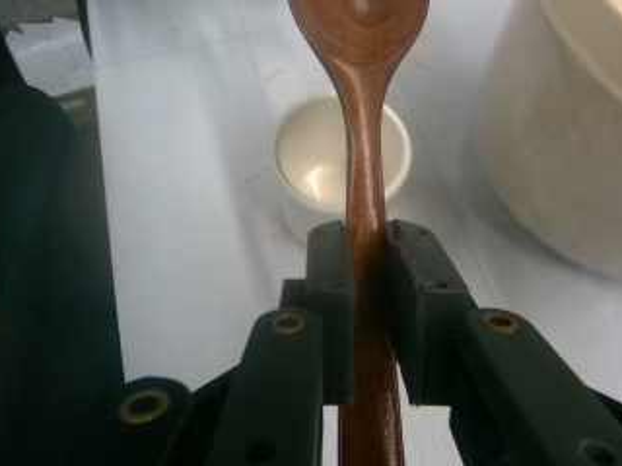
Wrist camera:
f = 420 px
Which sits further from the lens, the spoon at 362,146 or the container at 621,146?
The container.

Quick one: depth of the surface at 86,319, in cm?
30.9 cm.

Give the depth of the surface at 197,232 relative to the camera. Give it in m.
0.249 m.

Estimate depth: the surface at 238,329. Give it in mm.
228 mm.

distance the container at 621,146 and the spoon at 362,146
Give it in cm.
10.0 cm.

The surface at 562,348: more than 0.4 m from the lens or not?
No.

